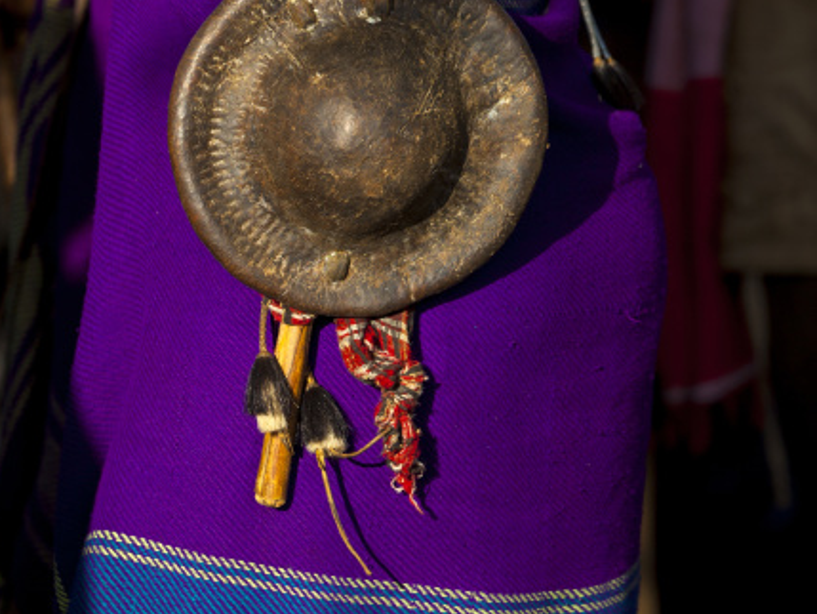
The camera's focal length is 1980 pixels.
**Question:** Estimate depth: the round wooden shield.
**Answer:** approximately 1.16 meters

**Question:** I want to know how far the purple cloth wrap is from the camera.
**Answer:** approximately 1.27 meters

**Question:** Which is nearer in depth, point x=385, y=124 or point x=623, y=105?
**Answer:** point x=385, y=124

**Question:** Depth to point x=505, y=349, please.
**Answer:** approximately 1.26 meters

**Question:** So how far away from us is point x=625, y=445 in this picture?
**Answer:** approximately 1.33 meters

**Question:** Distance of the purple cloth wrap seen at x=499, y=420 relative to the round wooden shield seen at x=357, y=128?
**Answer:** approximately 0.23 meters

